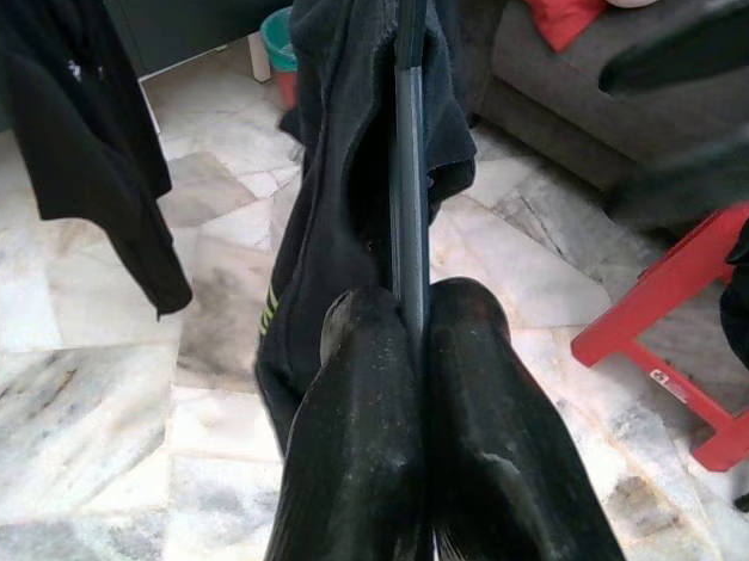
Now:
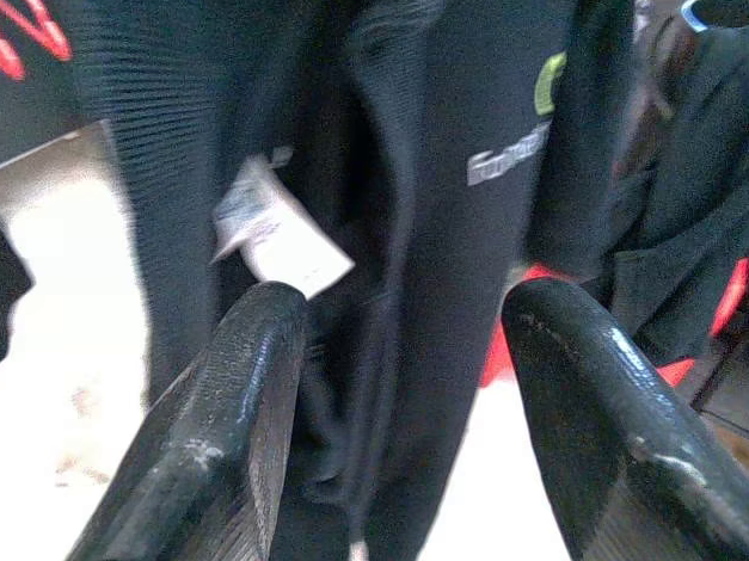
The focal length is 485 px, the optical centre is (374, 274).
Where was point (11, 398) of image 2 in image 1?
hidden
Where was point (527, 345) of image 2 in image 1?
on the gripper
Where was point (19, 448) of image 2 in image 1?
[155, 327]
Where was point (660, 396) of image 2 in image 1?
on the gripper
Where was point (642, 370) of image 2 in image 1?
on the gripper
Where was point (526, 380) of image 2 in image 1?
on the gripper
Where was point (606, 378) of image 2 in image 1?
on the gripper
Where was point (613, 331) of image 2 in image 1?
on the gripper
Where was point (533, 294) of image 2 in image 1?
on the gripper
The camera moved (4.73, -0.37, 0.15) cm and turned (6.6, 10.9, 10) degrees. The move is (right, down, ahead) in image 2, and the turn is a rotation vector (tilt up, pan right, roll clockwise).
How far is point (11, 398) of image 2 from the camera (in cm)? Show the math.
Match in image 1: hidden, so can't triangulate
Depth by eye ≈ 91.5 cm
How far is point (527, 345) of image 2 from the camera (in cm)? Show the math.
Match in image 1: it moves with the camera, so can't triangulate
Depth by eye ≈ 8.8 cm
